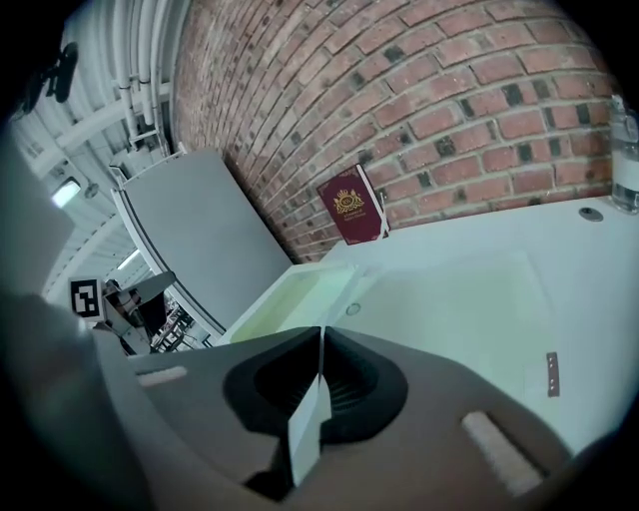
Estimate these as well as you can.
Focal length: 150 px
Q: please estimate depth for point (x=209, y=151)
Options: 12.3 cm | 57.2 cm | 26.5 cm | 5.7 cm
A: 57.2 cm
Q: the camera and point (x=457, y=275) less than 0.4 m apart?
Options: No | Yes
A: Yes
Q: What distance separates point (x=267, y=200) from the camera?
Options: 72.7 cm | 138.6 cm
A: 72.7 cm
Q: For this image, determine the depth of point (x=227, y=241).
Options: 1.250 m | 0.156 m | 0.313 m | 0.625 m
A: 0.625 m
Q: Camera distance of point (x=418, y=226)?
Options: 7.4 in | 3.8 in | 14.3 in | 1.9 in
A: 14.3 in
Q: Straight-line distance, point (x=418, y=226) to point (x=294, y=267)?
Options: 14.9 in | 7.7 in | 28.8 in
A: 14.9 in
